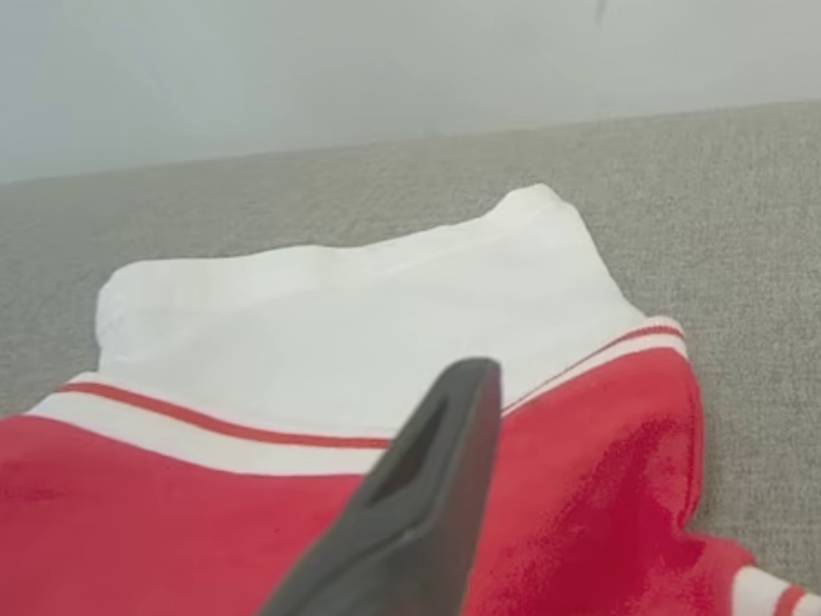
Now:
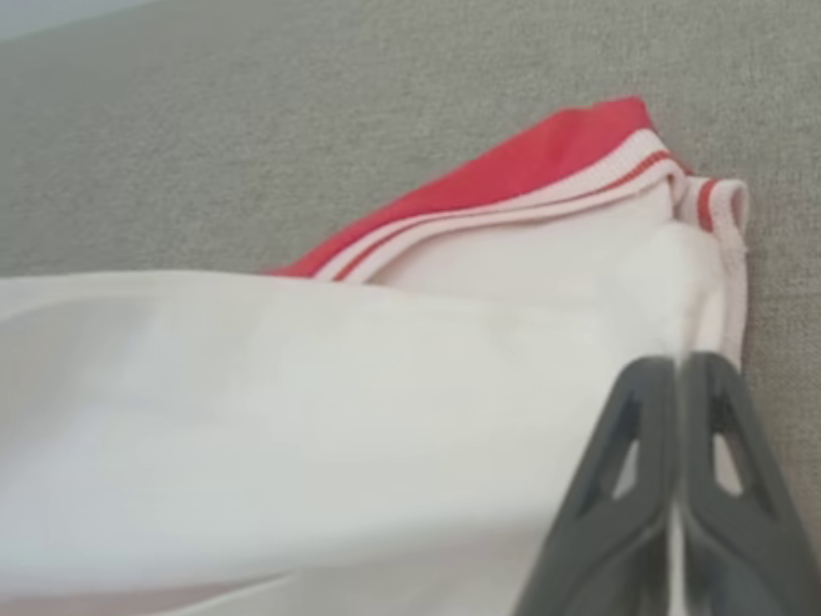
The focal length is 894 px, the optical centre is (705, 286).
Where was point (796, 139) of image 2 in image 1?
out of view
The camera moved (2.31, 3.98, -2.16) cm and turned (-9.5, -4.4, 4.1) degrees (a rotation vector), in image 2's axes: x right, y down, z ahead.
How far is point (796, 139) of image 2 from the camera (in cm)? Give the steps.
Same point in image 1: out of view, so can't triangulate
Estimated depth ≈ 19.3 cm
